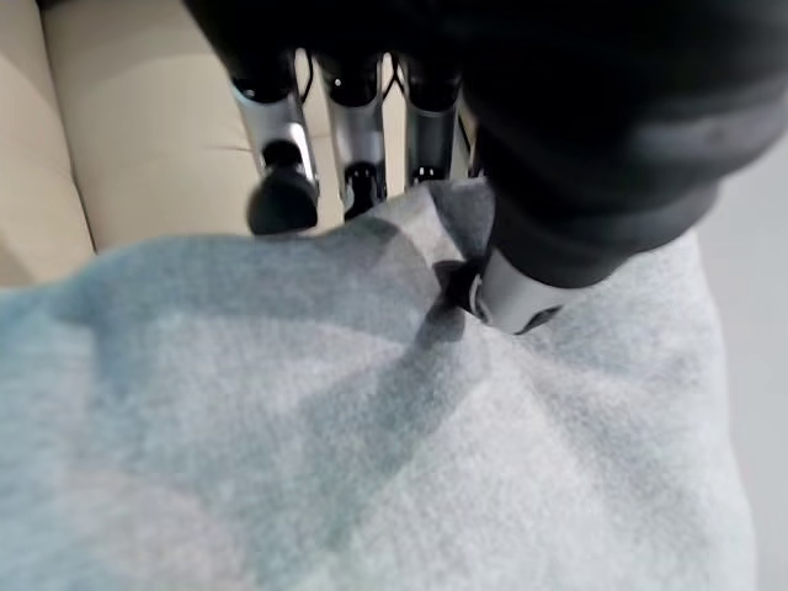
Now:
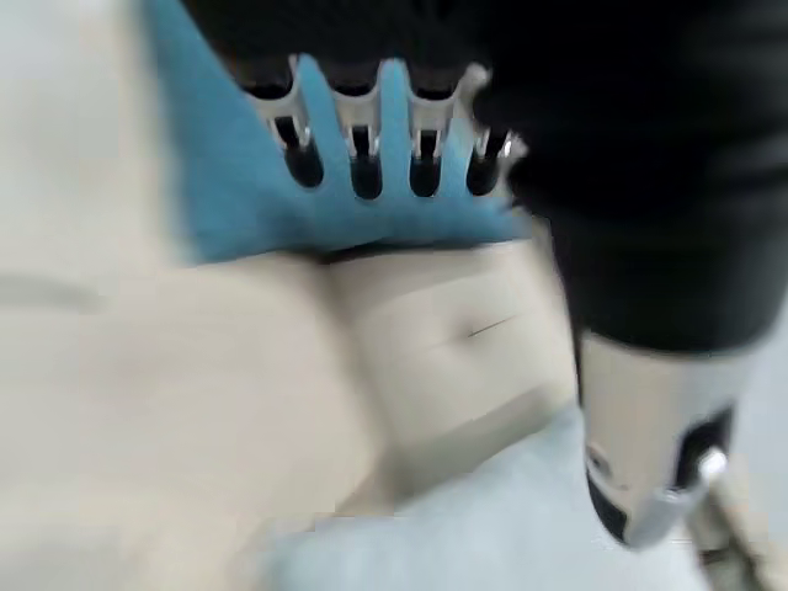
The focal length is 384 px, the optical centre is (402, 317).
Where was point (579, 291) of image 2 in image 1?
on the gripper
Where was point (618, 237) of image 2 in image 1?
on the gripper
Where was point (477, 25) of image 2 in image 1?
on the gripper
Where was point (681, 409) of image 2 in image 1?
moved
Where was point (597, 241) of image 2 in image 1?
on the gripper
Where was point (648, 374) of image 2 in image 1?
on the gripper
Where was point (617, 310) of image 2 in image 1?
on the gripper
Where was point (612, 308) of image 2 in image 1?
on the gripper
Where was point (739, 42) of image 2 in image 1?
on the gripper
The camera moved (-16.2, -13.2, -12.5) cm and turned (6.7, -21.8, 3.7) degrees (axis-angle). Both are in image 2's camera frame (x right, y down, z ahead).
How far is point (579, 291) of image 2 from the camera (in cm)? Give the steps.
Same point in image 1: it moves with the camera, so can't triangulate
Depth ≈ 6.8 cm
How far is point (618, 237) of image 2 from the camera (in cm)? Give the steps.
Same point in image 1: it moves with the camera, so can't triangulate
Depth ≈ 5.6 cm
